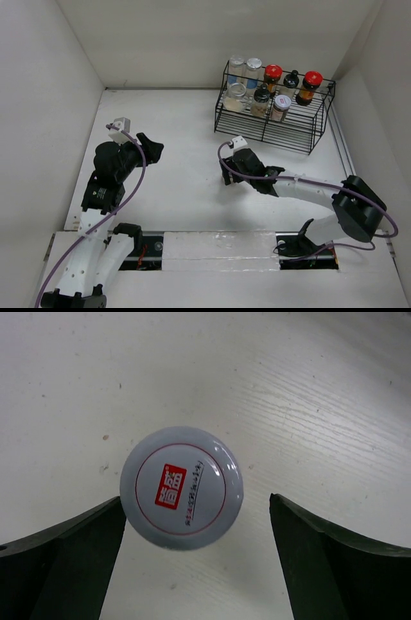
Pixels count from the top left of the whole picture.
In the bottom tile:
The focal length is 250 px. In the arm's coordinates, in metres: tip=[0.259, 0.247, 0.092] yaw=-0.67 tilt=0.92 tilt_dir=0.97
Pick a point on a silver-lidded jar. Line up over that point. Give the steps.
Silver-lidded jar: pixel (181, 488)
Going straight down, the gripper lands at: (197, 500)
Gap right in the image: about -0.005 m
Gap up in the image: about 0.008 m
Image right, in the arm's axes = (cos(yaw), sin(yaw)) = (cos(-0.67), sin(-0.67)) = (0.784, -0.621)
Image up, in the arm's axes = (-sin(yaw), cos(yaw)) = (0.621, 0.784)
Move = gap right * image right + gap up * image up = -0.005 * (0.784, -0.621) + 0.008 * (0.621, 0.784) = (0.001, 0.009) m
Goal = tip + move = (0.259, 0.247) + (0.001, 0.009) = (0.260, 0.256) m
Distance to move = sqrt(0.001^2 + 0.009^2) = 0.009 m
Lined up before the move (within 0.02 m)? 0.009 < 0.02, so yes
